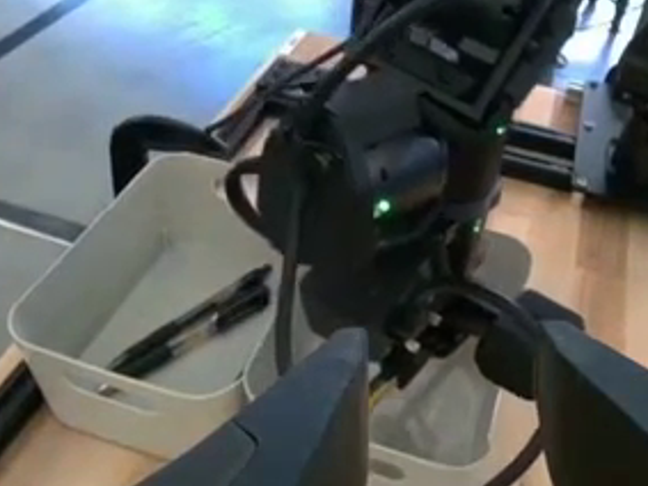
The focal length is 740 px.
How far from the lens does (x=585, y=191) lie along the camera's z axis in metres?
0.659

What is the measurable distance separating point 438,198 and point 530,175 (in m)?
0.379

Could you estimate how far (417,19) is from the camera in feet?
1.031

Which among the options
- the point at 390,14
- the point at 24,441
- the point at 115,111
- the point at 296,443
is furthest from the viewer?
the point at 115,111

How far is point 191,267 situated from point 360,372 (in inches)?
19.29

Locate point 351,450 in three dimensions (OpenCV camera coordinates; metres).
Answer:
(0.003, 0.024, 0.085)

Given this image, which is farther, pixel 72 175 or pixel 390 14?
pixel 72 175

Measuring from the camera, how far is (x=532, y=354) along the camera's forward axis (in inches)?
14.21

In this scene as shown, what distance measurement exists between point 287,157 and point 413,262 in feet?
0.294

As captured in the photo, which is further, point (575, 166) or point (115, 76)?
point (115, 76)

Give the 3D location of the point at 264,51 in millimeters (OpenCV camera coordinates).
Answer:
(-202, -670, 2607)

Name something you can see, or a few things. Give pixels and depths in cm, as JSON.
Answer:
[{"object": "white plastic bin", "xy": [111, 324], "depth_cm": 52.4}]

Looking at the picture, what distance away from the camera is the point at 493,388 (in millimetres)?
502

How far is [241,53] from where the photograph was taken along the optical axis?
101.65 inches

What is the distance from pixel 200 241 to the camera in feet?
1.906

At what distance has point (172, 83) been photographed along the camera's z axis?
2412 mm

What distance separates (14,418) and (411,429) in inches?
9.44

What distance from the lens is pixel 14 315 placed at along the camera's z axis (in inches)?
16.74
